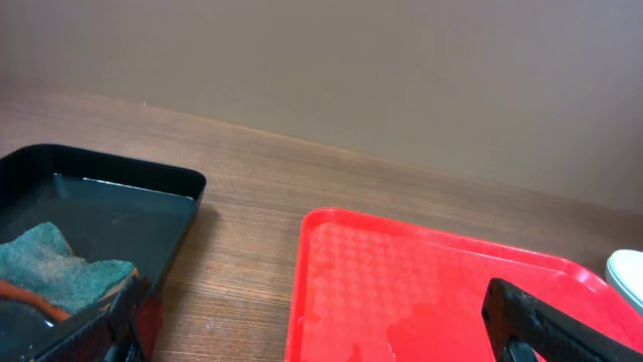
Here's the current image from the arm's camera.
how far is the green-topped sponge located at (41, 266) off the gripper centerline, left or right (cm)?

The off-center distance of the green-topped sponge located at (41, 266) from the gripper centerline is 19.8 centimeters to the left.

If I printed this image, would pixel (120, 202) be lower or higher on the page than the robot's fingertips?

Pixel (120, 202) is higher in the image.

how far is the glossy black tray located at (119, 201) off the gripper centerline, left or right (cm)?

The off-center distance of the glossy black tray located at (119, 201) from the gripper centerline is 21.5 centimeters to the left.

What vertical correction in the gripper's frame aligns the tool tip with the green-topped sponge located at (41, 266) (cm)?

The up/down move of the end effector in its own frame that lines it up with the green-topped sponge located at (41, 266) is 8.3 centimeters down.

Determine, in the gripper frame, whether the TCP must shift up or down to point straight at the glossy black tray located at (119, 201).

In the gripper's frame, the vertical direction toward the glossy black tray located at (119, 201) is down.

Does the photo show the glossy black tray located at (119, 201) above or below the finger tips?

In the photo, the glossy black tray located at (119, 201) is above the finger tips.

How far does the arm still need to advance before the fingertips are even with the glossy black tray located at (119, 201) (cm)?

Depth-wise, along the approach, the glossy black tray located at (119, 201) lies in front of the fingers by 22.7 centimeters.

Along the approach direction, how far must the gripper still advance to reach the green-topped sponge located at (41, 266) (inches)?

The approach-axis offset between the TCP and the green-topped sponge located at (41, 266) is 4.2 inches.

